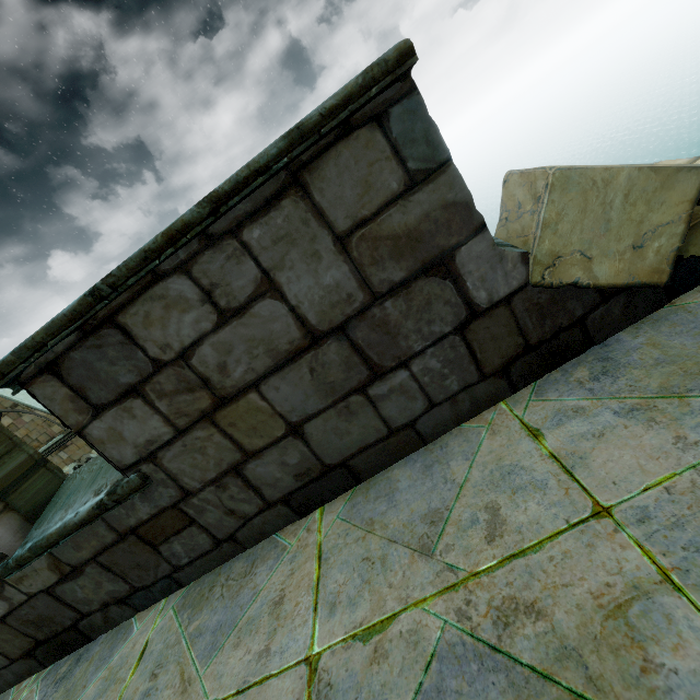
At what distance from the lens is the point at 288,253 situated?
156 centimetres

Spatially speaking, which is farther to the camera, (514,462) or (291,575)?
(291,575)

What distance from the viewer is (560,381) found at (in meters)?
1.76

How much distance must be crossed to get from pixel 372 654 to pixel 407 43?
2.22m

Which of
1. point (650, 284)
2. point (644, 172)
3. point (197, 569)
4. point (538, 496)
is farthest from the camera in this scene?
point (197, 569)

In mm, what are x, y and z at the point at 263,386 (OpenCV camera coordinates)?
(-443, 186, 1781)

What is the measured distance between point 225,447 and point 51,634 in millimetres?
1922

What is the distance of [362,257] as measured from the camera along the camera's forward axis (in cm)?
159

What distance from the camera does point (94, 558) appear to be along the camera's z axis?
2.10 metres

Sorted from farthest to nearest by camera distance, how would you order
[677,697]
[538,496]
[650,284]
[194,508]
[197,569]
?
[197,569], [194,508], [650,284], [538,496], [677,697]

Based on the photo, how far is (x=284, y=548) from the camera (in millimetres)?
1963

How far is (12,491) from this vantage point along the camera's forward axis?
2.24m

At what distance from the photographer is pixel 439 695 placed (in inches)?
41.1

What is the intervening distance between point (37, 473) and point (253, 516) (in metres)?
1.63

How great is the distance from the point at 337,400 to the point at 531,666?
1199 mm

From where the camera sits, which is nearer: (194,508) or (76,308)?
(76,308)

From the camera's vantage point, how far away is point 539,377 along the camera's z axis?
1849 mm

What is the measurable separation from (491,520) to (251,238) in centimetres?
153

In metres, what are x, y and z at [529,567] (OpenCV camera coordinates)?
(0.60, 0.73, 1.17)

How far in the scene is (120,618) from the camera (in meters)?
2.29

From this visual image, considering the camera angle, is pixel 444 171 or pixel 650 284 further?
pixel 650 284

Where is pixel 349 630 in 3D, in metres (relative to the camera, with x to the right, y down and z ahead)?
(0.00, 1.09, 1.37)

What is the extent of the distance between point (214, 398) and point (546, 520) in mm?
1535
